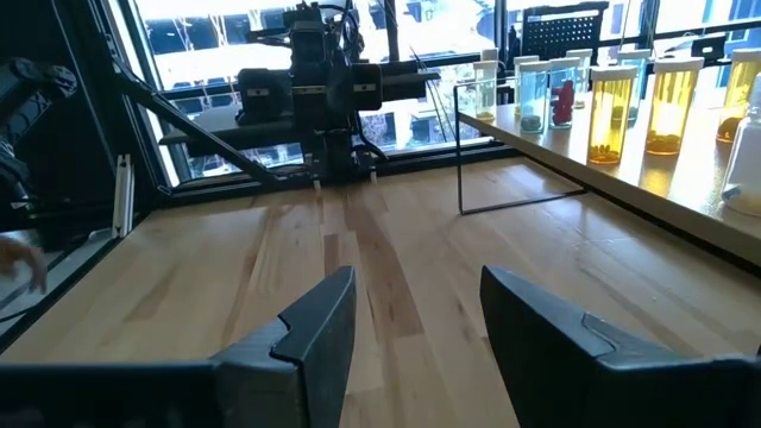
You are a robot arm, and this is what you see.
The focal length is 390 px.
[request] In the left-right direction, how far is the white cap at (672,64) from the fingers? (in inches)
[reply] 6.8 in to the right
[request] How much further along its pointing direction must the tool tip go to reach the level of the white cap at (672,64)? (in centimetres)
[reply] around 16.8 cm
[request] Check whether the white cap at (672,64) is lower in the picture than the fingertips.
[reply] no
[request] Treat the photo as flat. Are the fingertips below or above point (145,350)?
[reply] above
